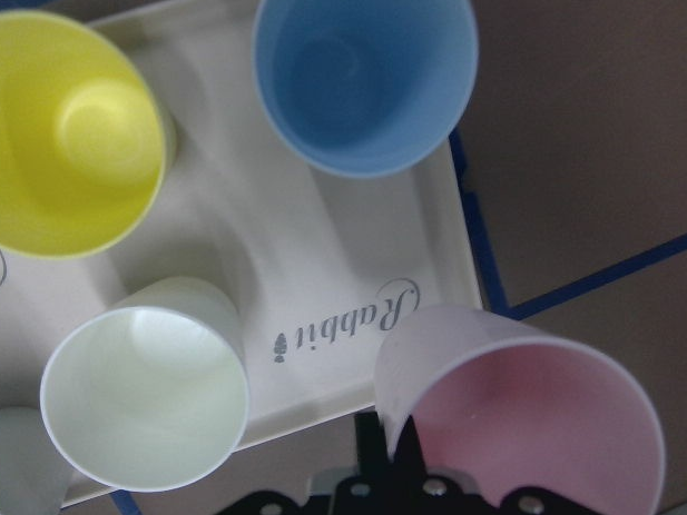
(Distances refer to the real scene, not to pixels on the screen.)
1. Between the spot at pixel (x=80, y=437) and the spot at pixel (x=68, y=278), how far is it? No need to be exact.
about 9 cm
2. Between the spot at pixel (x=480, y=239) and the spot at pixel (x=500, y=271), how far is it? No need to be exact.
about 2 cm
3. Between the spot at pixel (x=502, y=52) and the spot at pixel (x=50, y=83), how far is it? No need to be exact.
about 21 cm
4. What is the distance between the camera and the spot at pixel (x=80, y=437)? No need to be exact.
about 20 cm
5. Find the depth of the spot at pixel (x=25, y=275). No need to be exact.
about 25 cm
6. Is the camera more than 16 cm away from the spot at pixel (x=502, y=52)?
yep
